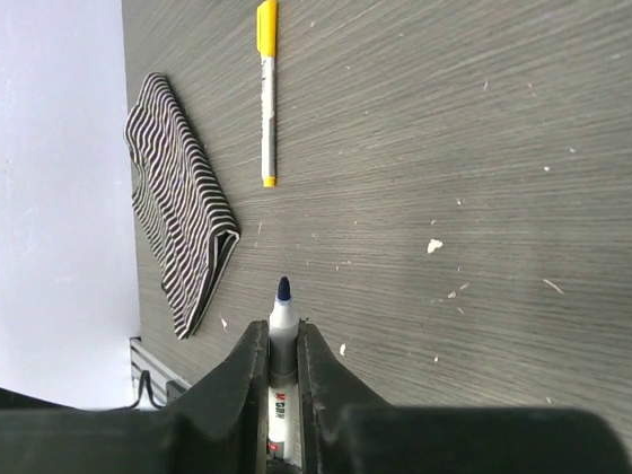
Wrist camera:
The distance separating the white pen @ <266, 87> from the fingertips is 0.258 m.
